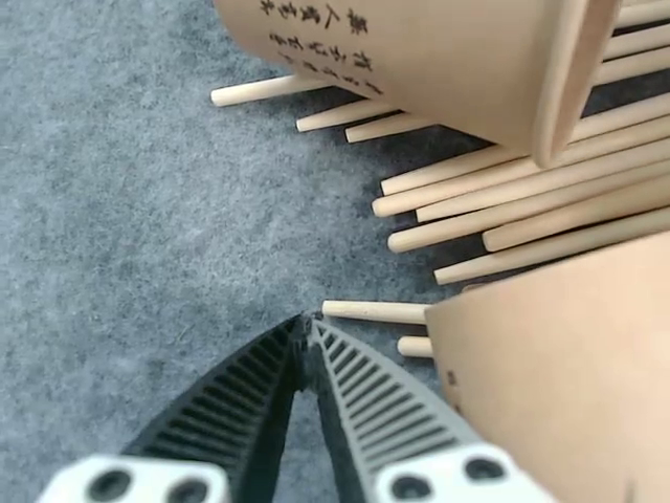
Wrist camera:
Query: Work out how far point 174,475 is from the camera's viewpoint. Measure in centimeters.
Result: Roughly 7.1 cm.
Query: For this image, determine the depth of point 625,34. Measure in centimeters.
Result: Roughly 13.1 cm.
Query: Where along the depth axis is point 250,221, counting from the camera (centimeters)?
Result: Roughly 15.3 cm.
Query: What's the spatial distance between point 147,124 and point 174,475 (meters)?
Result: Roughly 0.132 m.
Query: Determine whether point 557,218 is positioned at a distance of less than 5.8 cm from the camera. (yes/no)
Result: No.
